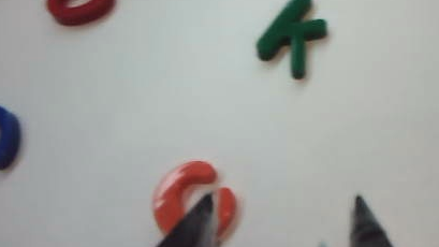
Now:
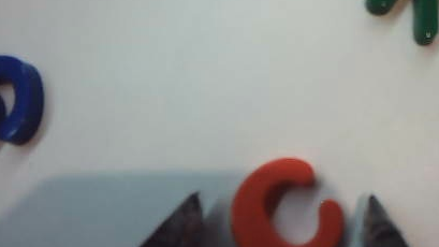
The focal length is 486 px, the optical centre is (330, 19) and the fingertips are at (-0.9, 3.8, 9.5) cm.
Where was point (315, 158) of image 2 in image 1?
[215, 160]
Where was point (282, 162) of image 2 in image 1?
[191, 164]
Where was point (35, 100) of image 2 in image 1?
[14, 138]
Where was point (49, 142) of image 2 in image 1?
[25, 165]
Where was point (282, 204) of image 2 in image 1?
[189, 191]
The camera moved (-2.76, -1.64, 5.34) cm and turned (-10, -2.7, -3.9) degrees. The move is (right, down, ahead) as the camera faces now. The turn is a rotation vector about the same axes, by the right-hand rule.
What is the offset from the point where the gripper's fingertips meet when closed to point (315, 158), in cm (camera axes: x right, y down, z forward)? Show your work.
Match in image 1: (215, 160)
Lens distortion: small
With the camera's turn undone = (215, 160) rotated by (10, 2.7, 3.9) degrees = (236, 64)
Disparity in y = 64 - 158 = -94 px
Pixels from centre = 64 - 19 = 45 px
Depth = (focal length * move down - pixels from centre * move ahead) / disparity = (486 * (-1.64) - 45 * 5.34) / (-94) = (-797.04 - 240.3) / (-94) = -1037.34 / (-94) = 11.0 cm
Right of the camera = (x - centre x) * depth / focal length = (315 - 330) * 11.0 / 486 = -0.3 cm
Down from the camera = (y - centre y) * depth / focal length = (158 - 19) * 11.0 / 486 = 3.1 cm
Offset = (right, down, depth) - fingertips = (-0.3, 3.1, 11.0) - (-0.9, 3.8, 9.5) = (0.6, -0.7, 1.5) cm
Would closing now pinch that exact spot? no
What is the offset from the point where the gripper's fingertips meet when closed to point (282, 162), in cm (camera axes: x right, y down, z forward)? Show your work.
Match in image 1: (191, 164)
Lens distortion: small
With the camera's turn undone = (191, 164) rotated by (10, 2.7, 3.9) degrees = (213, 66)
Disparity in y = 66 - 162 = -96 px
Pixels from centre = 66 - 19 = 47 px
Depth = (focal length * move down - pixels from centre * move ahead) / disparity = (486 * (-1.64) - 47 * 5.34) / (-96) = (-797.04 - 250.98) / (-96) = -1048.02 / (-96) = 10.9 cm
Right of the camera = (x - centre x) * depth / focal length = (282 - 330) * 10.9 / 486 = -1.1 cm
Down from the camera = (y - centre y) * depth / focal length = (162 - 19) * 10.9 / 486 = 3.2 cm
Offset = (right, down, depth) - fingertips = (-1.1, 3.2, 10.9) - (-0.9, 3.8, 9.5) = (-0.2, -0.6, 1.4) cm
Would closing now pinch that exact spot? no
